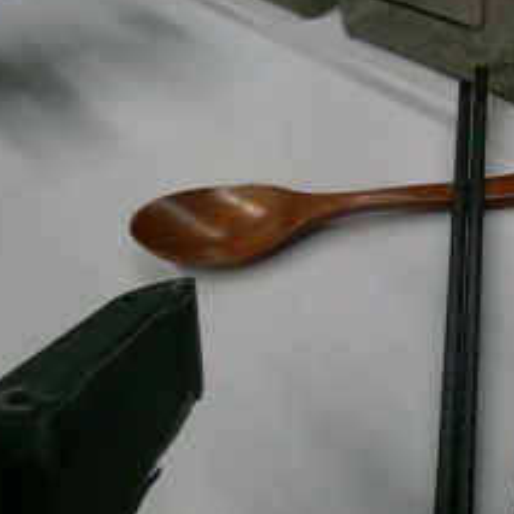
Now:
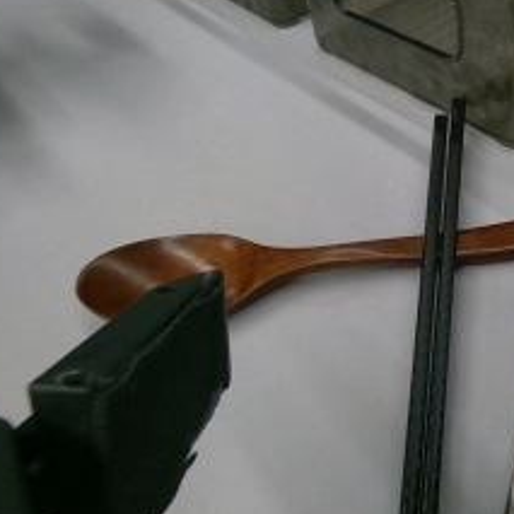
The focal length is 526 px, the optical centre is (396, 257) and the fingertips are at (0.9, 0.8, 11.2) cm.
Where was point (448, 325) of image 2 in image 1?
[479, 262]
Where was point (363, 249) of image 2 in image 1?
[397, 194]
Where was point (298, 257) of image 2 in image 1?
[336, 200]
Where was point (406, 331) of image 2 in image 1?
[439, 267]
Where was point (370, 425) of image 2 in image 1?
[408, 344]
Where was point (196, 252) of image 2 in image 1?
[241, 199]
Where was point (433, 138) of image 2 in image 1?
[458, 103]
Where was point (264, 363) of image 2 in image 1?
[303, 297]
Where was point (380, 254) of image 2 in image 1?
[413, 198]
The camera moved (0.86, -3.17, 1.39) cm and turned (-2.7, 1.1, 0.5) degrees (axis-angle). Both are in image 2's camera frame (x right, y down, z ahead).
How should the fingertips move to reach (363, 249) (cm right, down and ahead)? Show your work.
Same point in image 1: (397, 194)
Lens distortion: small
Without the rotation = (397, 194) rotated by (2.7, -1.1, -0.5) degrees = (386, 169)
Shift in y = 169 − 249 = -80 px
Pixels from centre = 169 − 257 = -88 px
Depth = (focal length × move down − pixels from centre × move ahead) ÷ shift = (526 × (-3.17) − (-88) × 1.39) ÷ (-80) = (-1667.42 − (-122.32)) ÷ (-80) = -1545.1 ÷ (-80) = 19.3 cm
Right of the camera = (x − centre x) × depth ÷ focal length = (363 − 396) × 19.3 ÷ 526 = -1.2 cm
Down from the camera = (y − centre y) × depth ÷ focal length = (249 − 257) × 19.3 ÷ 526 = -0.3 cm
From the fingertips = (right, down, depth) − fingertips = (-1.2, -0.3, 19.3) − (0.9, 0.8, 11.2) = (-2.1, -1.1, 8.1) cm
Would closing now pinch that exact spot? no
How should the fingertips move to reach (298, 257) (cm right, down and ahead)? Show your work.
Same point in image 1: (336, 200)
Lens distortion: small
Without the rotation = (336, 200) rotated by (2.7, -1.1, -0.5) degrees = (325, 175)
Shift in y = 175 − 257 = -82 px
Pixels from centre = 175 − 257 = -82 px
Depth = (focal length × move down − pixels from centre × move ahead) ÷ shift = (526 × (-3.17) − (-82) × 1.39) ÷ (-82) = (-1667.42 − (-113.98)) ÷ (-82) = -1553.44 ÷ (-82) = 18.9 cm
Right of the camera = (x − centre x) × depth ÷ focal length = (298 − 396) × 18.9 ÷ 526 = -3.5 cm
Down from the camera = (y − centre y) × depth ÷ focal length = (257 − 257) × 18.9 ÷ 526 = 0.0 cm
From the fingertips = (right, down, depth) − fingertips = (-3.5, 0.0, 18.9) − (0.9, 0.8, 11.2) = (-4.4, -0.8, 7.7) cm
Would closing now pinch that exact spot? no
